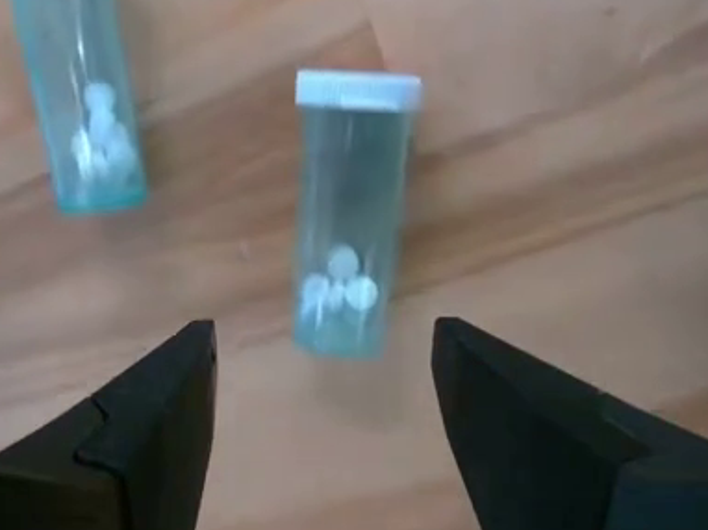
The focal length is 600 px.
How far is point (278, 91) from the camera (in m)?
0.148
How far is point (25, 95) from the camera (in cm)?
16.3
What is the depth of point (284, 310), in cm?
15.9
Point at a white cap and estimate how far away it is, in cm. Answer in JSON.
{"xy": [336, 89], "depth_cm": 12.9}
